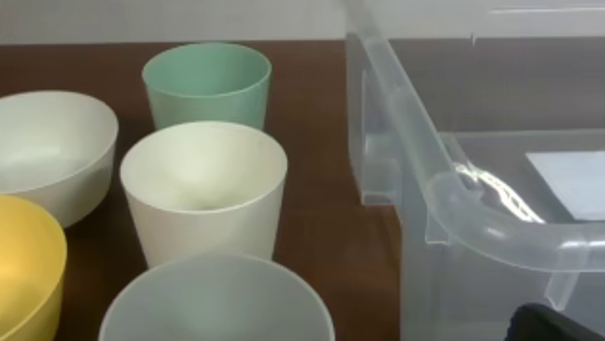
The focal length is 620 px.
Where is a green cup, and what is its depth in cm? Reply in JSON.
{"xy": [205, 79], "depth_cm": 41.0}
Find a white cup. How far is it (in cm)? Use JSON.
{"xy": [201, 171], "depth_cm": 33.1}
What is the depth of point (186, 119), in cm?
35.4
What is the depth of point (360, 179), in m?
0.40
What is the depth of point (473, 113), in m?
0.44
